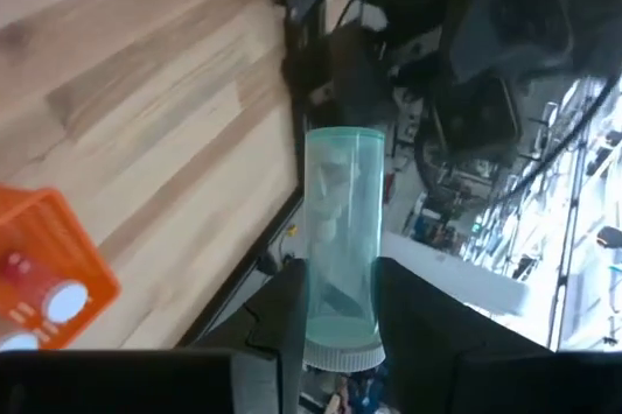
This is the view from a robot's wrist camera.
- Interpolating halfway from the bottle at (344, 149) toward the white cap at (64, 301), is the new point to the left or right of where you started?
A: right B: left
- B
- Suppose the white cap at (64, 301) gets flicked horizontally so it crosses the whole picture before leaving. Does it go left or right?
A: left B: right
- B
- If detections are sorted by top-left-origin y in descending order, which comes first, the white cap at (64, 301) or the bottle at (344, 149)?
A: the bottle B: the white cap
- B
